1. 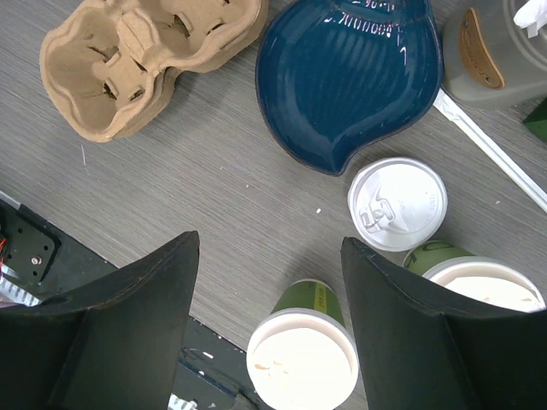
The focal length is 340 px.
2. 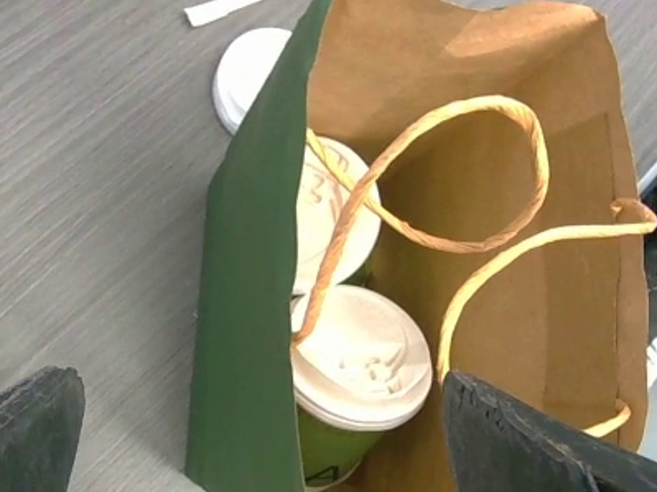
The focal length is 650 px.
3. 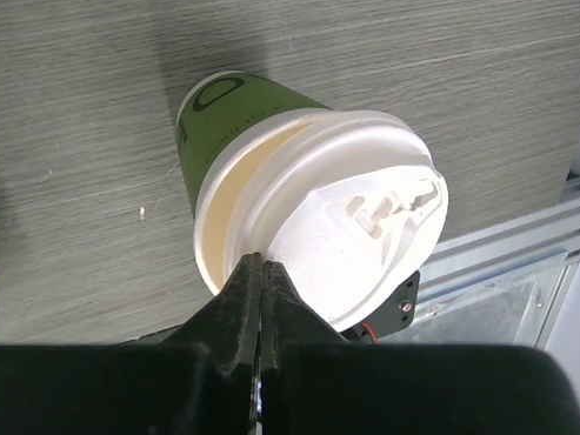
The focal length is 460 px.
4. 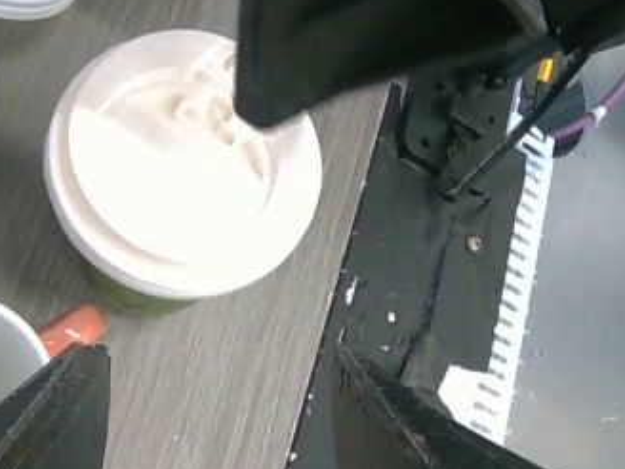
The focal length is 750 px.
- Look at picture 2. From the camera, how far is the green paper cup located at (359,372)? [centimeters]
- Roughly 33.0 cm from the viewpoint.
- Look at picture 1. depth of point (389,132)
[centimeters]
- It's 30.0 cm away.
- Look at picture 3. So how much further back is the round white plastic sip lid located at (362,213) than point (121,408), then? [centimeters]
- Roughly 12.3 cm farther from the camera.
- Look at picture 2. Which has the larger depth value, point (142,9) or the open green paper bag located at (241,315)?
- I'd go with point (142,9).
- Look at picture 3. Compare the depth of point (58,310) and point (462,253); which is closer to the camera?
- Closer: point (58,310)
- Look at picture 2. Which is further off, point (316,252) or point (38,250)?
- Point (38,250) sits farther back.
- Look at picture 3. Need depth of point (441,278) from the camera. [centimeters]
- Somewhere near 41.3 cm.
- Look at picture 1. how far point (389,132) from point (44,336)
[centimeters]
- That's roughly 29.7 cm.
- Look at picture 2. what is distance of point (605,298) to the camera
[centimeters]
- Maybe 25.8 cm.
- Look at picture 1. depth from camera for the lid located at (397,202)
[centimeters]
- Roughly 31.0 cm.
